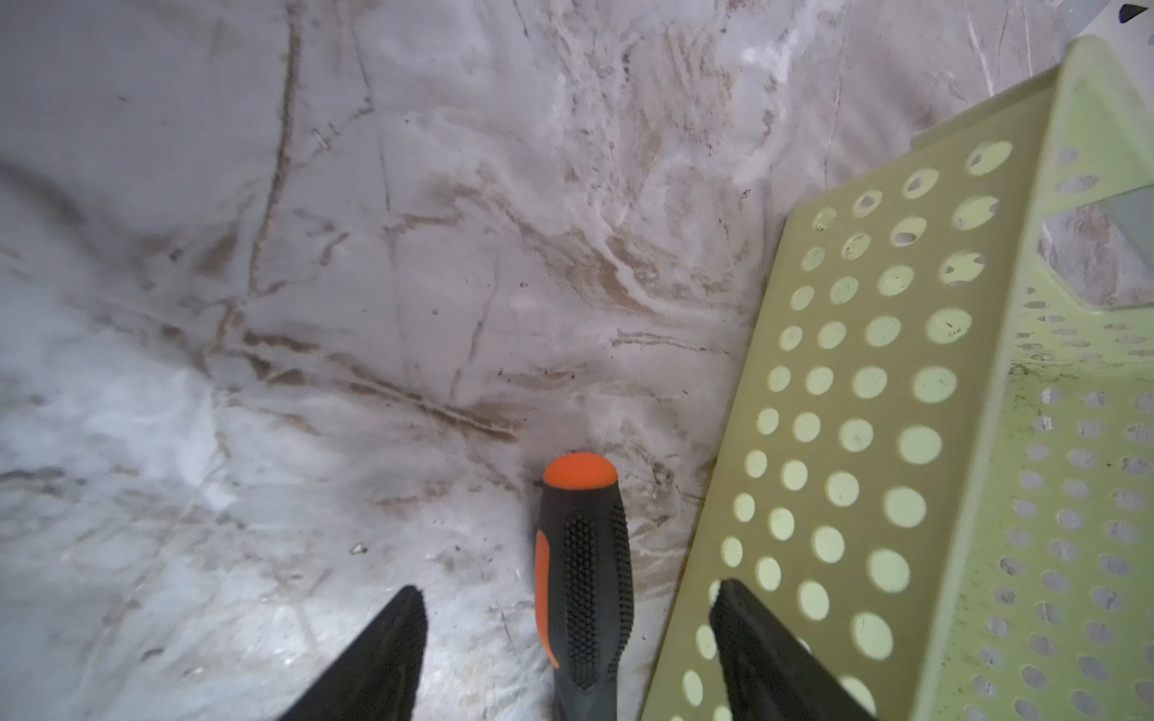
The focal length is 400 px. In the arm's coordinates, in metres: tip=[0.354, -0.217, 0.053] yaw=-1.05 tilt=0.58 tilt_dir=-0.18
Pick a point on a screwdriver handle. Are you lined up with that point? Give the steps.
Screwdriver handle: at (583, 532)
Spot straight below the gripper: (513, 536)
Gap right in the image ≈ 0.013 m
Gap up in the image ≈ 0.009 m
Image right, in the arm's axes = (cos(yaw), sin(yaw)) = (cos(-1.05), sin(-1.05)) = (0.498, -0.867)
Image up, in the arm's axes = (-sin(yaw), cos(yaw)) = (0.867, 0.498)
Move = gap right × image right + gap up × image up = 0.013 × (0.498, -0.867) + 0.009 × (0.867, 0.498) = (0.014, -0.007) m
Target = tip + move = (0.354, -0.217) + (0.014, -0.007) = (0.368, -0.224) m
Distance to move = √(0.014² + (-0.007)²) = 0.016 m
Lined up (within 0.02 m)? 0.016 < 0.02, so yes
